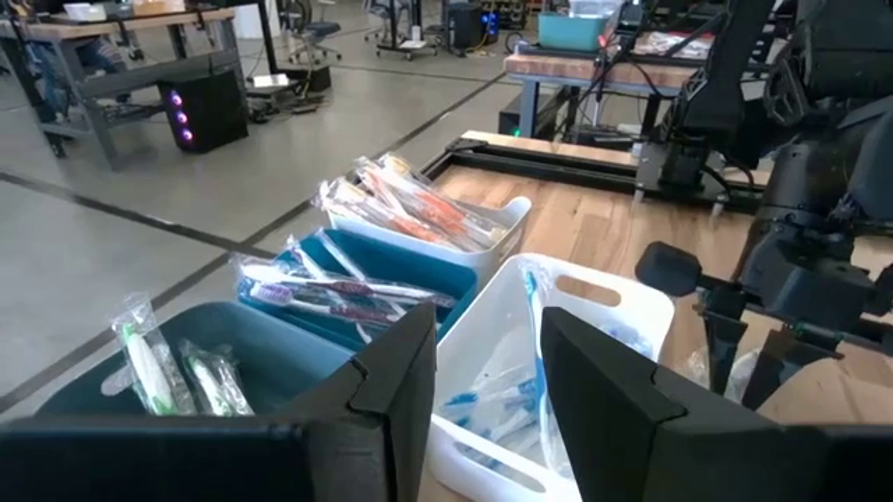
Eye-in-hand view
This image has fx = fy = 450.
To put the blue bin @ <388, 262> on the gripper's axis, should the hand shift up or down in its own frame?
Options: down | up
down
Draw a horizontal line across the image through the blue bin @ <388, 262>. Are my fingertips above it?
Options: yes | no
no
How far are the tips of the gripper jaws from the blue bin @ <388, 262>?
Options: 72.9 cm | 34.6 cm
34.6 cm
